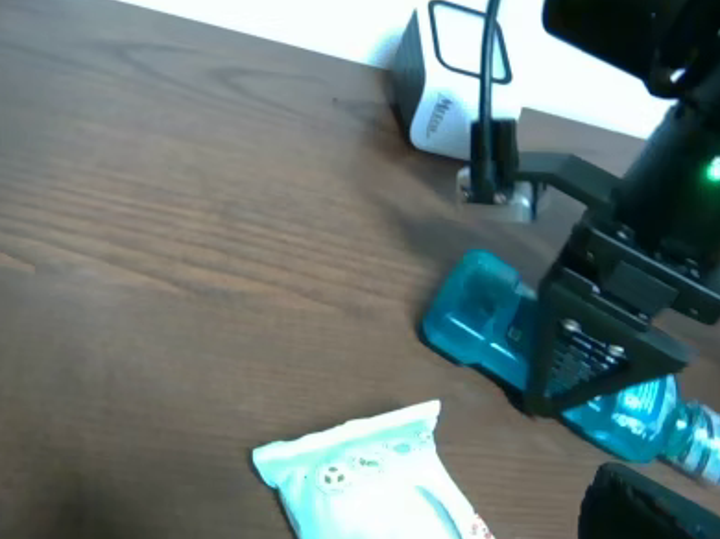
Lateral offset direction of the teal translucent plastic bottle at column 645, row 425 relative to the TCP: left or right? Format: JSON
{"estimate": "right"}
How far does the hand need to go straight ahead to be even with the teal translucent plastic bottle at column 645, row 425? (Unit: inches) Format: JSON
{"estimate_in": 7}
